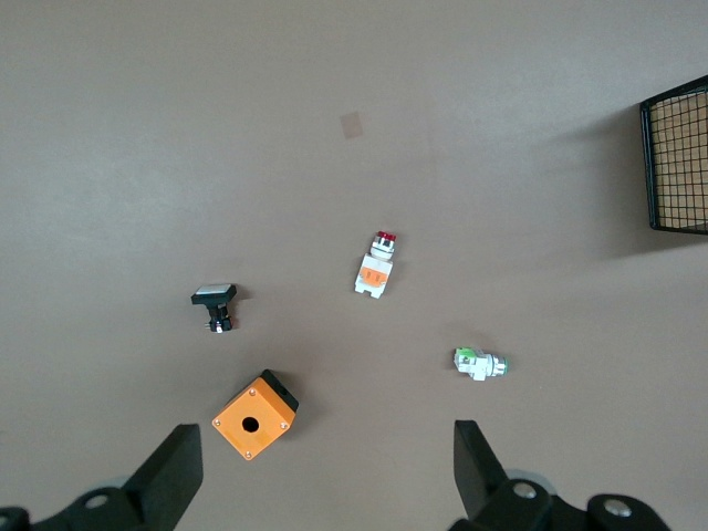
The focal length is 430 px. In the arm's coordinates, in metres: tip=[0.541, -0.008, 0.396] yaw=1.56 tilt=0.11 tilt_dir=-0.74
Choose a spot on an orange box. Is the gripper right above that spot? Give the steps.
Orange box: pixel (259, 415)
Spot straight below the gripper: (371, 269)
Gap right in the picture ~ -0.143 m
Gap up in the picture ~ -0.179 m
Picture right, in the arm's axes = (cos(yaw), sin(yaw)) = (cos(1.56), sin(1.56)) = (0.011, 1.000)
Picture up, in the arm's axes = (-sin(yaw), cos(yaw)) = (-1.000, 0.011)
Move = gap right * picture right + gap up * picture up = -0.143 * (0.011, 1.000) + (-0.179) * (-1.000, 0.011) = (0.177, -0.145) m
Target = tip + move = (0.541, -0.008) + (0.177, -0.145) = (0.718, -0.153) m
Length of the move = sqrt(0.177**2 + (-0.145)**2) = 0.229 m
Lined up (within 0.02 m)? 0.229 >= 0.02, so no
